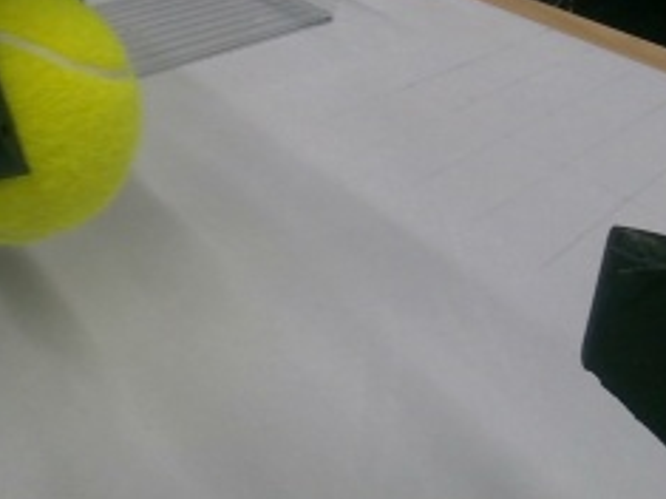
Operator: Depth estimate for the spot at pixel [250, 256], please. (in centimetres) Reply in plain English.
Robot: The depth of the spot at pixel [250, 256] is 22.0 cm.
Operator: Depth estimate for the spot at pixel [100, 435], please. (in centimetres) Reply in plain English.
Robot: The depth of the spot at pixel [100, 435] is 15.9 cm.
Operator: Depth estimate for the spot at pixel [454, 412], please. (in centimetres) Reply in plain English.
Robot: The depth of the spot at pixel [454, 412] is 18.7 cm.
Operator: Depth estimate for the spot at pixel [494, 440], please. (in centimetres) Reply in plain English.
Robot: The depth of the spot at pixel [494, 440] is 18.2 cm.
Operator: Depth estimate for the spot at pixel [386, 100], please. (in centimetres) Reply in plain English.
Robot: The depth of the spot at pixel [386, 100] is 32.3 cm.
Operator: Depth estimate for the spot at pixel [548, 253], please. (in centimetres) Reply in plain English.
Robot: The depth of the spot at pixel [548, 253] is 25.0 cm.
